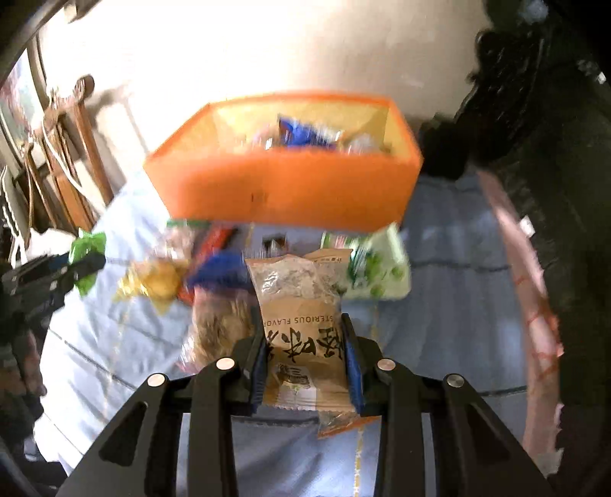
the brown paper-look snack pouch at (302, 325) rearward offset from the surface at (259, 368):
23 mm.
the orange open-topped plastic box at (283, 187) distance from lens:
247 mm.
the surface at (452, 232) distance from lens:
292 mm.
the surface at (265, 96) depth value:
333 mm.
estimated depth of the surface at (151, 258):
285 mm.
measured depth of the surface at (352, 184):
230 mm.
the surface at (264, 183) depth from viewpoint:
243 mm.
d(the orange open-topped plastic box at (283, 187), the brown paper-look snack pouch at (302, 325)):
180 mm.
